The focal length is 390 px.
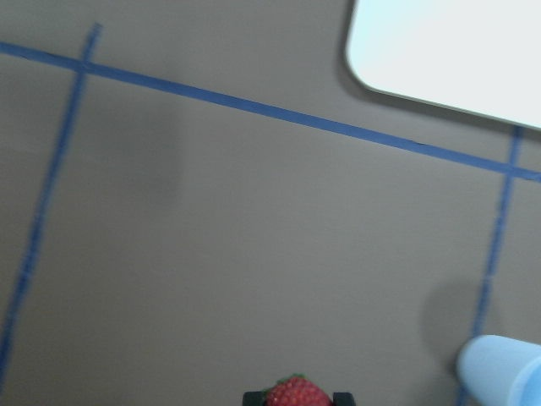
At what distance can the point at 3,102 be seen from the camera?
0.322 metres

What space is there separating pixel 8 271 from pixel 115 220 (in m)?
0.094

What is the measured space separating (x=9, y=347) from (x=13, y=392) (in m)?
0.037

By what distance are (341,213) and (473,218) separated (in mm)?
130

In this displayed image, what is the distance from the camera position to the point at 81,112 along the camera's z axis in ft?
1.083

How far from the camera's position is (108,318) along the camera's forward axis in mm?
329

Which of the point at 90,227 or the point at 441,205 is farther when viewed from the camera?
the point at 441,205

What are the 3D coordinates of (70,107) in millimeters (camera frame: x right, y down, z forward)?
(-168, -82, 329)

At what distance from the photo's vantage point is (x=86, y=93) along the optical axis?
1.086ft

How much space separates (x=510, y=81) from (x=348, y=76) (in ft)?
0.533

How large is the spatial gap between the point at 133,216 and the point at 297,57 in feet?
0.657

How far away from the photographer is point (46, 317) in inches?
12.71

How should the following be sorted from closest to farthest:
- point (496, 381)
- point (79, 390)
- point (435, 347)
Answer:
point (496, 381) < point (79, 390) < point (435, 347)

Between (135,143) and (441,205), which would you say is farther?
(441,205)

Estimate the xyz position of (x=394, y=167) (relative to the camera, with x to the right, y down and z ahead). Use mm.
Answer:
(114, -35, 364)

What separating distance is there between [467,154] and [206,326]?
0.288m

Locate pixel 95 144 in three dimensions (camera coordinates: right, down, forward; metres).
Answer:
(-0.148, -0.051, 0.331)

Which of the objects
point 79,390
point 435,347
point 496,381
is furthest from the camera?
point 435,347

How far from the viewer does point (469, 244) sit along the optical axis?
371 millimetres

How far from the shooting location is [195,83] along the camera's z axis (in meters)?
0.343

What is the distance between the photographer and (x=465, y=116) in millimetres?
374

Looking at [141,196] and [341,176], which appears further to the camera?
[341,176]

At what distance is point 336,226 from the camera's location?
35.6 centimetres
